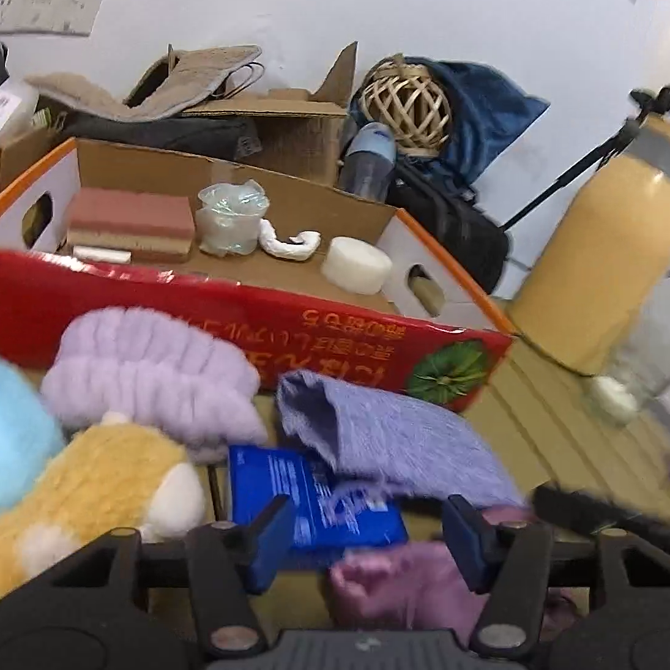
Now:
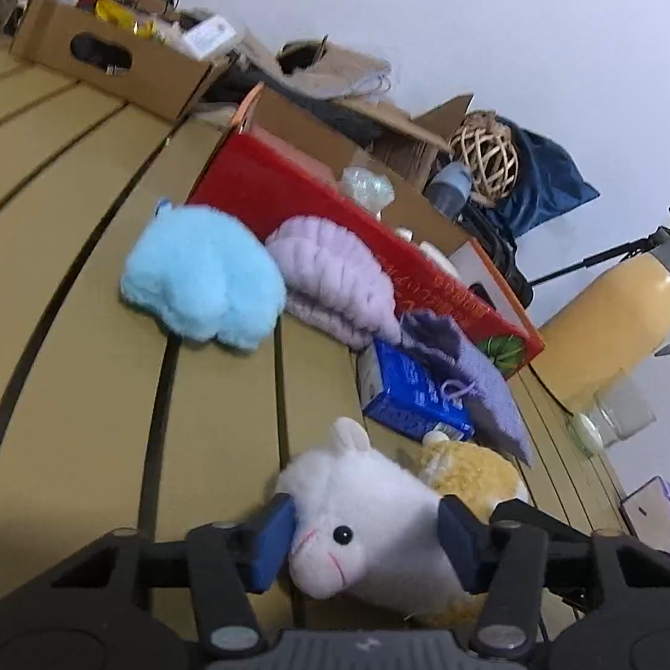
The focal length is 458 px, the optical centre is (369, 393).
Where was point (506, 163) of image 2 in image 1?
[433, 104]
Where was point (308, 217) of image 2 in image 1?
[85, 317]
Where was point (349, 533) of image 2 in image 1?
out of view
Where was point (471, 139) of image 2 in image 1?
[385, 92]
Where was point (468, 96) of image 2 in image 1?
[352, 47]
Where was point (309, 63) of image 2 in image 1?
[161, 82]
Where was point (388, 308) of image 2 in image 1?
[235, 395]
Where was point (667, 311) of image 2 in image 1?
[667, 217]
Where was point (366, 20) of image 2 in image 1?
[226, 12]
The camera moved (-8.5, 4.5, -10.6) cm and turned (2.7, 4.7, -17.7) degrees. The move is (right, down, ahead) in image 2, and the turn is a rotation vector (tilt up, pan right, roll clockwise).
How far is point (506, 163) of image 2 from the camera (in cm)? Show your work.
Match in image 1: (433, 104)
Lens distortion: too large to triangulate
Estimated depth ≈ 86.3 cm
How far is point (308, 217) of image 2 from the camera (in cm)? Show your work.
Match in image 1: (85, 317)
Lens distortion: too large to triangulate
Estimated depth ≈ 26.8 cm
